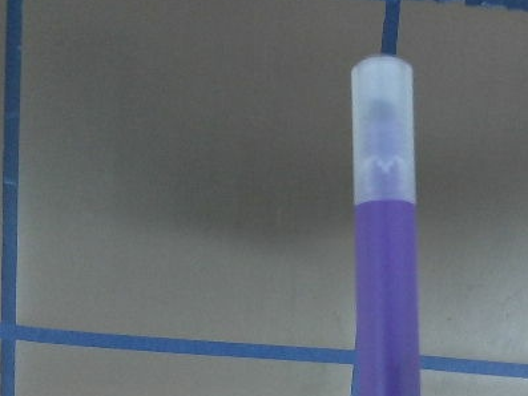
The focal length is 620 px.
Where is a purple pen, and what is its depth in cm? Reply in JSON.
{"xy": [382, 79], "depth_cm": 16.0}
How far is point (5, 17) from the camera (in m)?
0.393
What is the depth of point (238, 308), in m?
0.420
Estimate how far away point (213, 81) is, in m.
0.401
